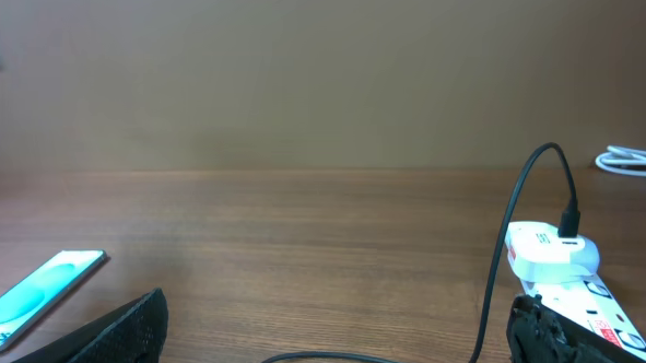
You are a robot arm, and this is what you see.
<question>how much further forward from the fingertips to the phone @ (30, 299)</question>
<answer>21.4 centimetres or so.</answer>
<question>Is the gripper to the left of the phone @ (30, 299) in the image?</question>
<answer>no</answer>
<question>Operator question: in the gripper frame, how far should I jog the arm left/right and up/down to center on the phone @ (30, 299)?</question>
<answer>You'd move 33.1 centimetres to the left and 19.8 centimetres down.</answer>
